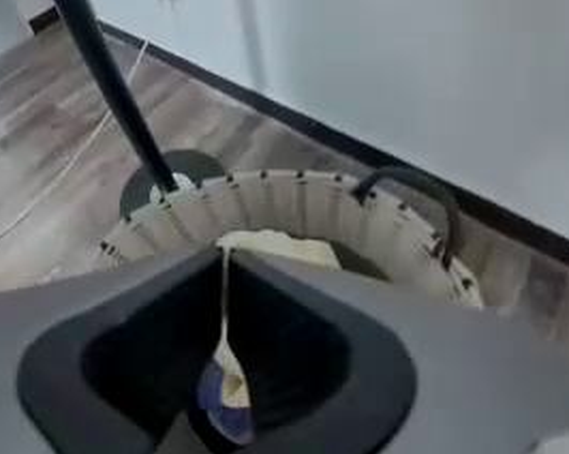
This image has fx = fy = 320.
> Locate the basket with one point. Don't guess: give 'None' if it isn't shown.
column 383, row 195
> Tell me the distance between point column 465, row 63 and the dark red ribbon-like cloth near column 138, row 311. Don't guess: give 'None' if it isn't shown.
None
> How much distance lies between point column 234, row 187 and the pole near column 73, row 13, point to point? Don't guess: give 'None' if it isn't shown.
I'd say 365 millimetres.
